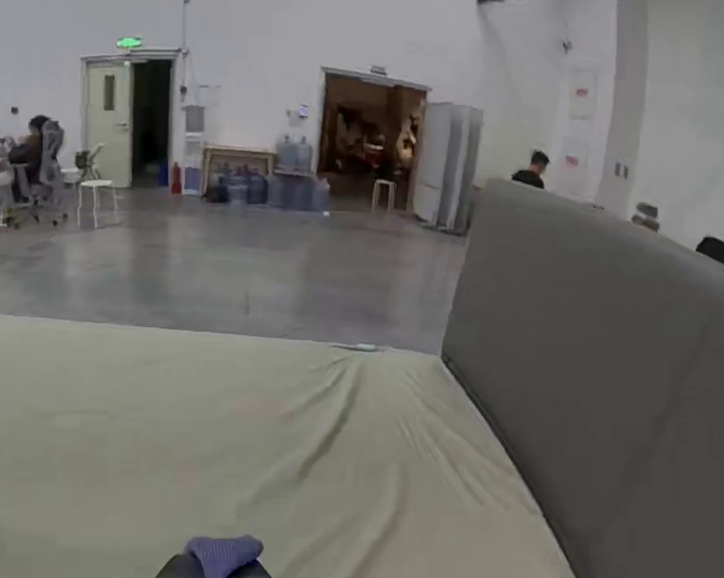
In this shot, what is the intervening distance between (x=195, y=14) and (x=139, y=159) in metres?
2.461

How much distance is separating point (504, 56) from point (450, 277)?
4.773 meters

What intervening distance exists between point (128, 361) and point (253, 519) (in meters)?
0.530

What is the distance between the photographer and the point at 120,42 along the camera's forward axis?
5367 millimetres

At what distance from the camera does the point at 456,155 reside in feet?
20.705

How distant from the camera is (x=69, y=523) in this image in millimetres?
477

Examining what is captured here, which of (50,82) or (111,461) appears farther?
(50,82)

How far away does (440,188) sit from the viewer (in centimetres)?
649.4

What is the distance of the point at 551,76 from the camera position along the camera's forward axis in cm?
727.0

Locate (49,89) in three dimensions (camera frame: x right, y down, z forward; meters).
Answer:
(-4.264, -3.207, 5.234)

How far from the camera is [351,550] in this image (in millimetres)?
588

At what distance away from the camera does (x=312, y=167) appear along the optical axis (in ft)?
21.319

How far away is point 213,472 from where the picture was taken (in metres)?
0.668

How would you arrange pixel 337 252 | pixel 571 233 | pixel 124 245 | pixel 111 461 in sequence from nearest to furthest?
pixel 111 461 → pixel 571 233 → pixel 124 245 → pixel 337 252

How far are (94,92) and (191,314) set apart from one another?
5.202 metres

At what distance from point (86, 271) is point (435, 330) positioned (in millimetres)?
2462

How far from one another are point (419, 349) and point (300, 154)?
14.633ft

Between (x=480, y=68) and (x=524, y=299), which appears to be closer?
(x=524, y=299)

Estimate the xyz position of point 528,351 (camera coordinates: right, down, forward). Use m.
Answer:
(0.345, 0.113, 0.902)

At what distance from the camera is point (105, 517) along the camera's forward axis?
51.2cm

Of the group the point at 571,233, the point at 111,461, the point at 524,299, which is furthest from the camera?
the point at 524,299

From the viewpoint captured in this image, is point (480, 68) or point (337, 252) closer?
point (337, 252)

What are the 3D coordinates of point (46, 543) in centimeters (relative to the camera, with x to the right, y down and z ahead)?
(-40.6, 34.2, 43.3)
